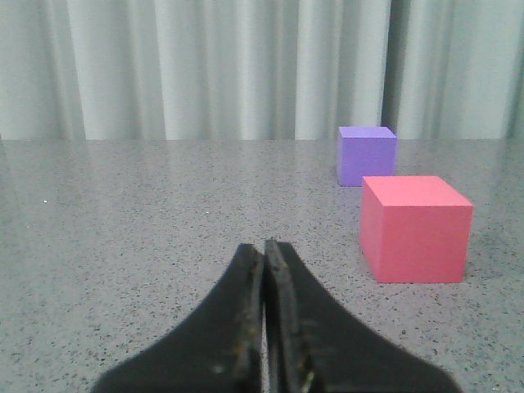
Query: If a torch held at the camera lights two identical objects, which ends up lit more strongly, the red cube at [415, 219] or the purple cube at [366, 153]?
Result: the red cube
Query: Which statement about distance from the camera is true: the purple cube at [366, 153] is nearer or the red cube at [415, 219] is nearer?
Result: the red cube is nearer
